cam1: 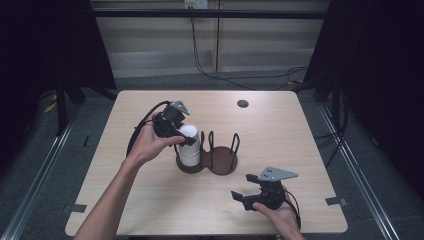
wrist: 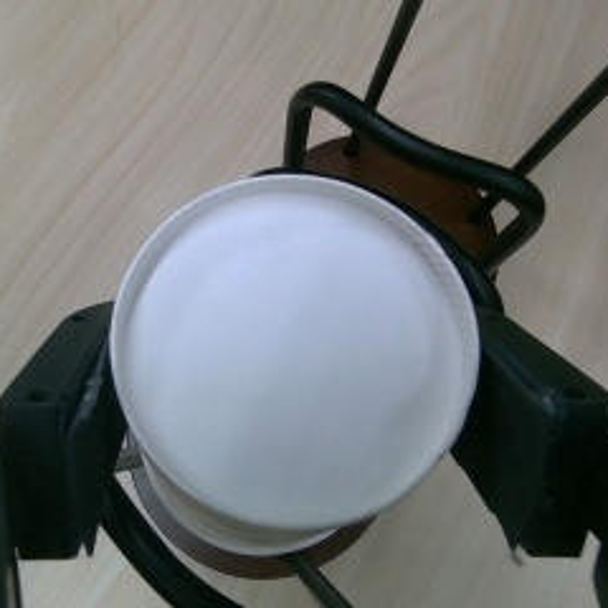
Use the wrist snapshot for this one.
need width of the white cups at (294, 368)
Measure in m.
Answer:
0.053 metres
